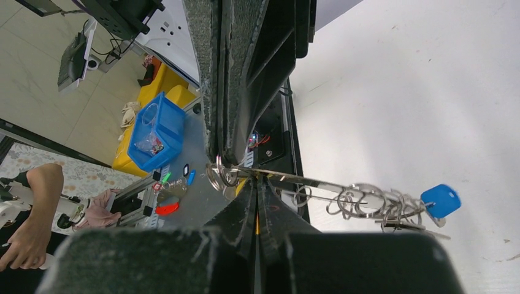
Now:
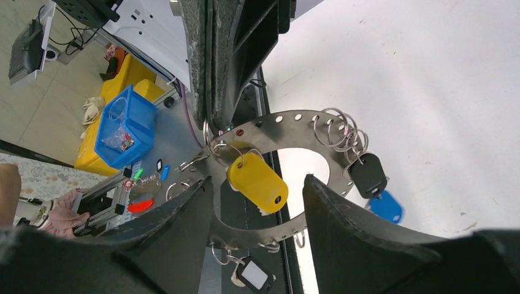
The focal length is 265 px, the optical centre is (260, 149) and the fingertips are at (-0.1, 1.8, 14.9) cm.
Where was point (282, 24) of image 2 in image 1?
[300, 49]
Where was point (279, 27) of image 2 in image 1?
[296, 52]
